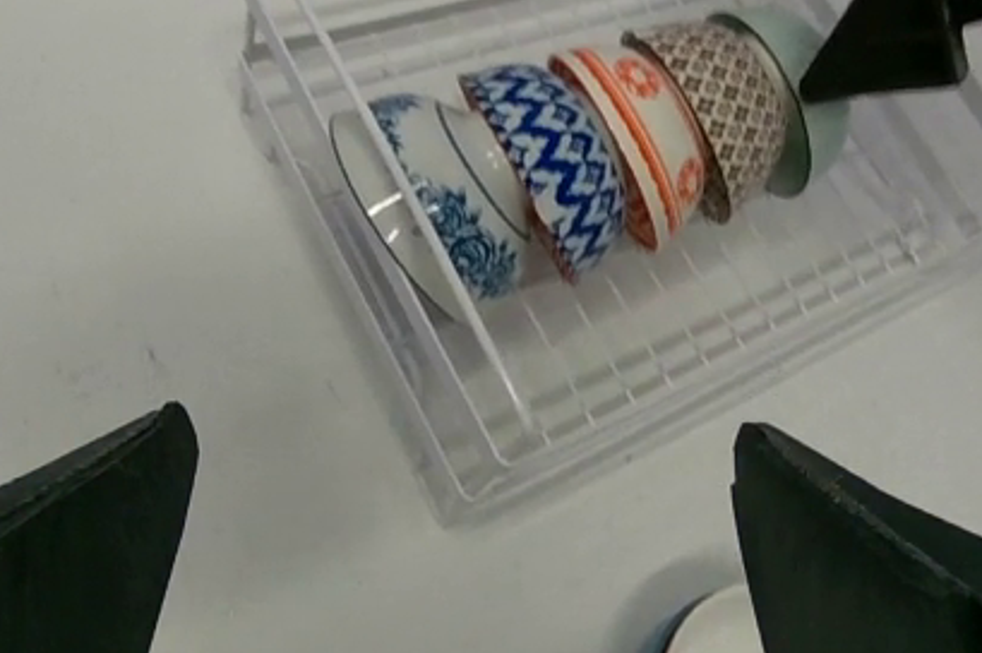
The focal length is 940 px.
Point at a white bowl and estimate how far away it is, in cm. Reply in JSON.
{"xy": [450, 154], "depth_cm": 39.6}
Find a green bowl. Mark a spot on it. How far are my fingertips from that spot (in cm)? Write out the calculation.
Where the fingertips would meet: at (461, 439), depth ≈ 14.9 cm
Green bowl: at (815, 128), depth ≈ 48.9 cm
Forward = object depth − fingertip depth = 48.9 − 14.9 = 34.0 cm
Right of the fingertips ≈ 17.1 cm
Down from the fingertips ≈ -12.2 cm
Straight-line distance = √(forward² + right² + down²) = √(34.0² + 17.1² + (-12.2)²) = 40.0 cm
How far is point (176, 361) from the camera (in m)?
0.46
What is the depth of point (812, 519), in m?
0.11
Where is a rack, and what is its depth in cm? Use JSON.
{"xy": [536, 363], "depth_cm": 52.0}
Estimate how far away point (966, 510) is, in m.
0.57
